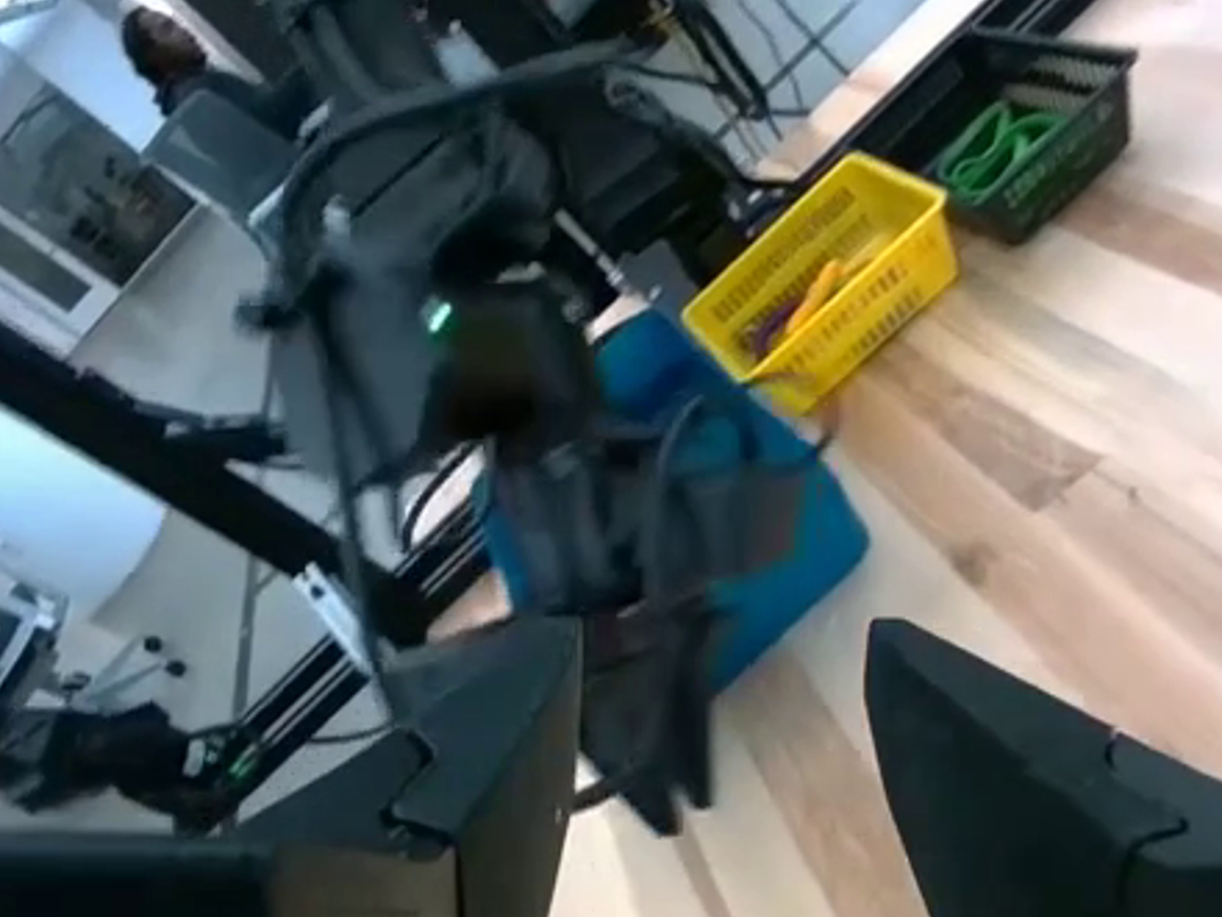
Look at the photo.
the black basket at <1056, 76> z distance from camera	53.0 centimetres
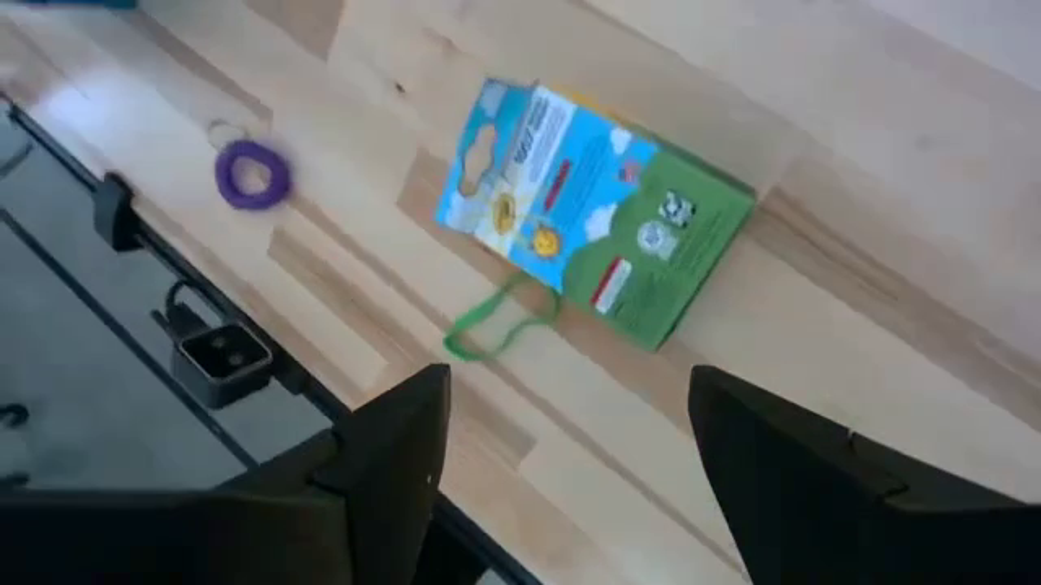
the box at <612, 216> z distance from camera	20.7 centimetres
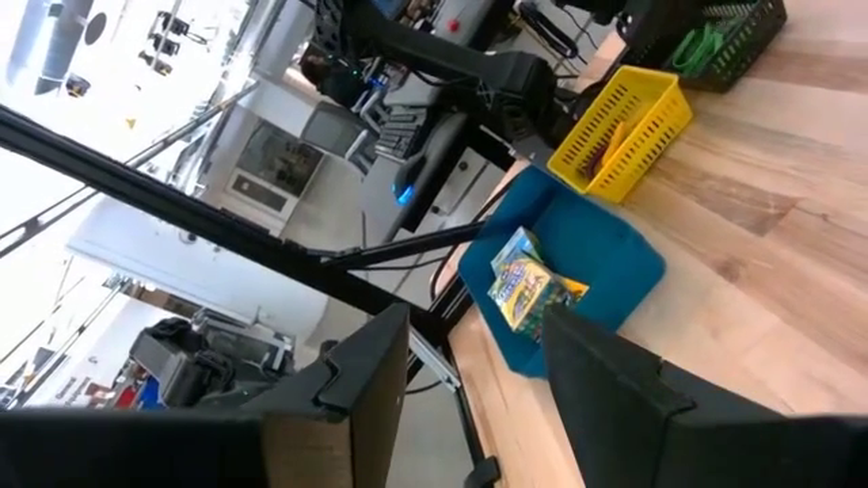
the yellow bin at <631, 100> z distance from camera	56.3 centimetres
